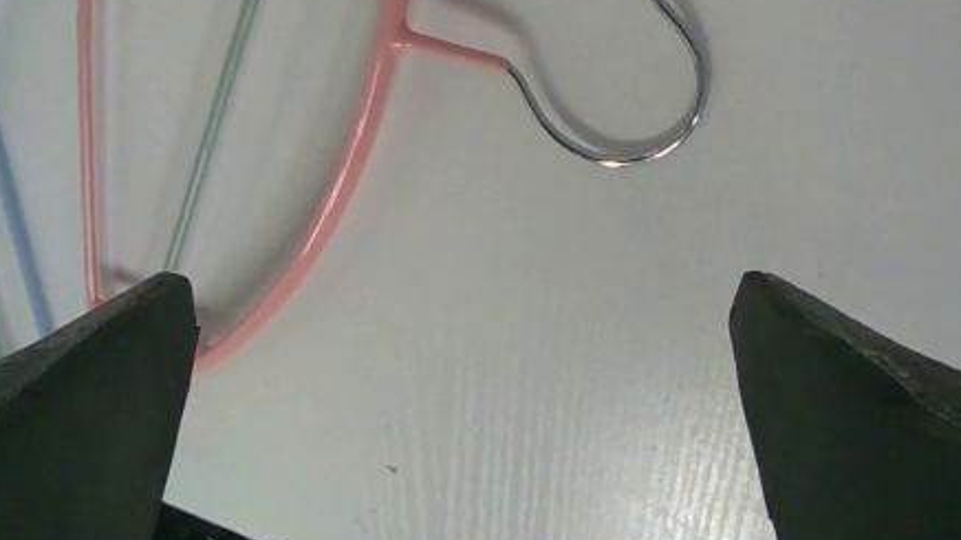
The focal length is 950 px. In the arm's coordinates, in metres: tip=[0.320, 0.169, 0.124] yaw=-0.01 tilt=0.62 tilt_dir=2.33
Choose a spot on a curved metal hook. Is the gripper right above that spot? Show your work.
Curved metal hook: at (605, 157)
Spot straight below the gripper: (662, 69)
Gap right in the image ≈ -0.014 m
Gap up in the image ≈ -0.027 m
Image right, in the arm's axes = (cos(yaw), sin(yaw)) = (cos(-0.01), sin(-0.01)) = (1.000, -0.010)
Image up, in the arm's axes = (-sin(yaw), cos(yaw)) = (0.010, 1.000)
Move = gap right · image right + gap up · image up = -0.014 · (1.000, -0.010) + (-0.027) · (0.010, 1.000) = (-0.014, -0.027) m
Target = tip + move = (0.320, 0.169) + (-0.014, -0.027) = (0.306, 0.142) m
Distance to move = √((-0.014)² + (-0.027)²) = 0.030 m
Lined up (within 0.02 m)? 0.030 ≥ 0.02, so no
